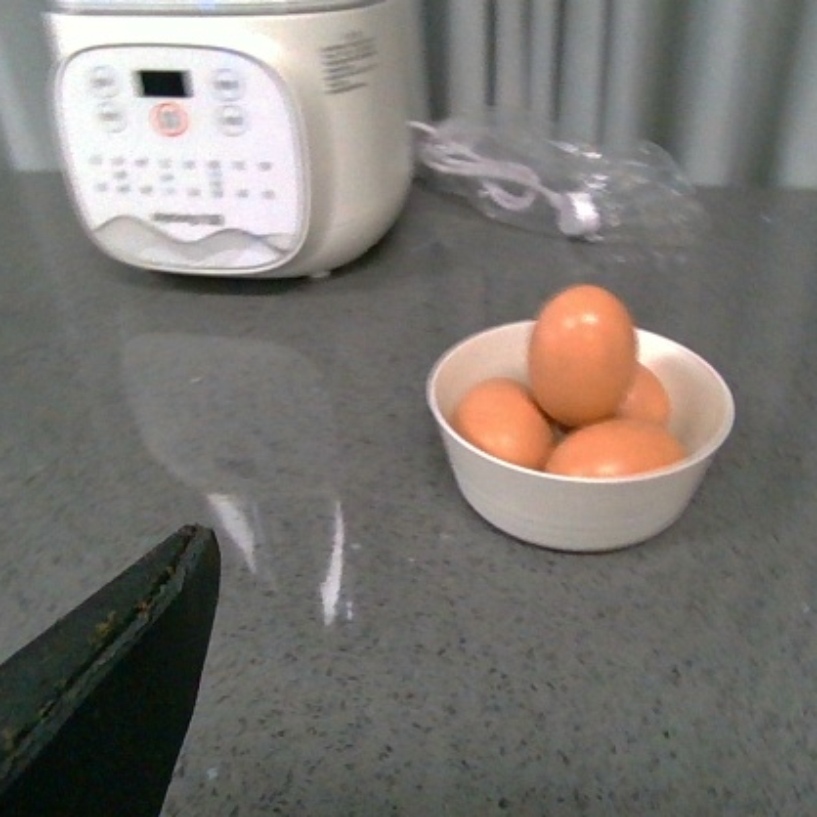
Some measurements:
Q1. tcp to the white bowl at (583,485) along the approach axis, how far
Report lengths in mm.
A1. Looks like 134 mm.

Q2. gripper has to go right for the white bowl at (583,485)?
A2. yes

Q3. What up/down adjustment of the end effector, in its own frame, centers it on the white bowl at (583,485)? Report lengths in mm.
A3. It's 96 mm down in the gripper's frame.

